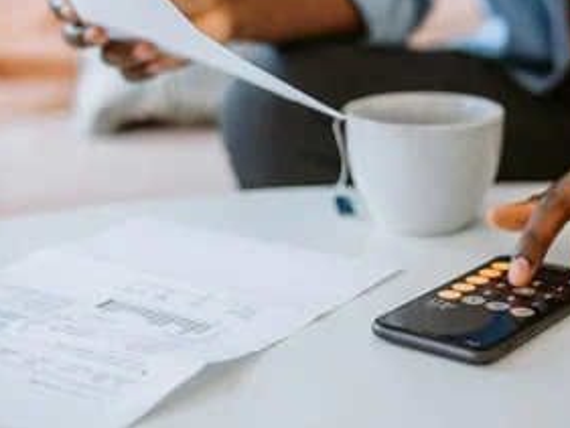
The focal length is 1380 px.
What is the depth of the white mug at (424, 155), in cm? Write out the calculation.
Edges: (342, 144), (502, 143)
Real size ≈ 8.7 cm
Size in pixels = √((502 − 342)² + (144 − 143)²) = 160 px
Distance = focal length × real size ÷ size in pixels = 1380 × 8.7 ÷ 160 = 75.0 cm
